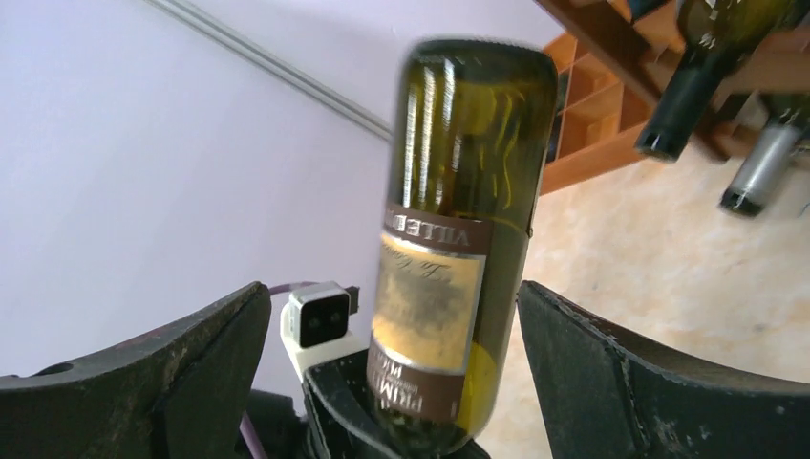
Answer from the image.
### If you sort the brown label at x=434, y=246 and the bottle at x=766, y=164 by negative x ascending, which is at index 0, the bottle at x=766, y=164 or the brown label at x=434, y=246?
the bottle

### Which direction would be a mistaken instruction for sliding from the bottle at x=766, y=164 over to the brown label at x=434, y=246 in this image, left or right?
right

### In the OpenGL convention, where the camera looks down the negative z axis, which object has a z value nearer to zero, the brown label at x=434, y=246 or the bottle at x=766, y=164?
the brown label

